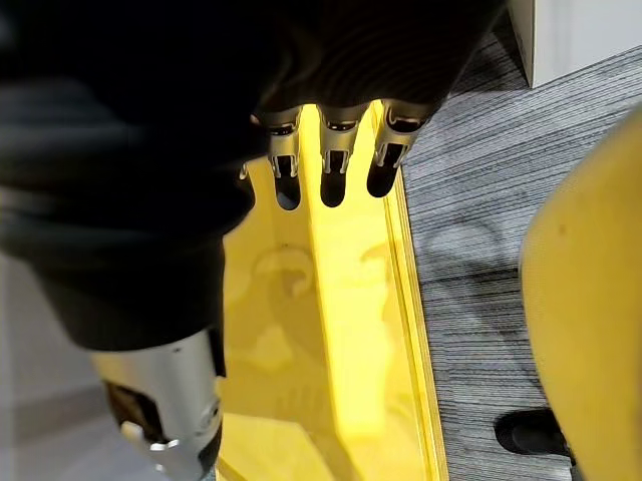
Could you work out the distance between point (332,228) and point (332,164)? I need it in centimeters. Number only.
30.6
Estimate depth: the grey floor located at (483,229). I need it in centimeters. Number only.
54.0
